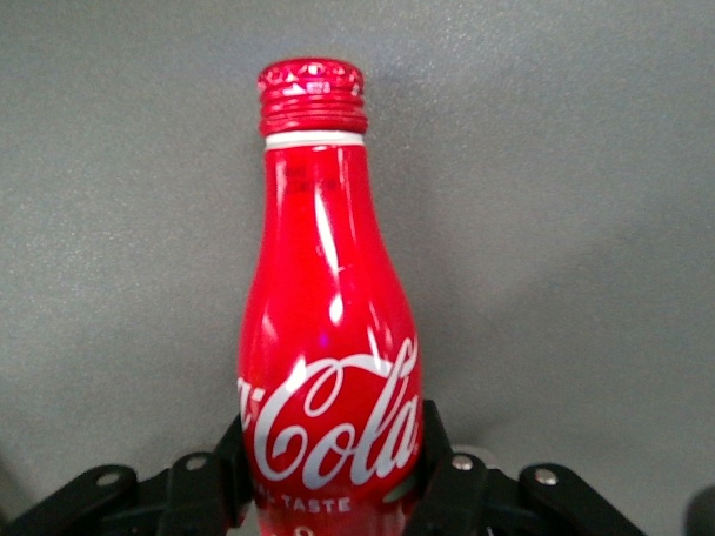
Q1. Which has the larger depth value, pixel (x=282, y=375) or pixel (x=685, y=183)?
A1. Pixel (x=685, y=183)

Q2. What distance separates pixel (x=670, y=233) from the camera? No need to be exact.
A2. 16 cm

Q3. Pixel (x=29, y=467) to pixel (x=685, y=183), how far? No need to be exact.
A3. 25 cm

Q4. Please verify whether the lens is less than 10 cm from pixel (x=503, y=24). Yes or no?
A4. No

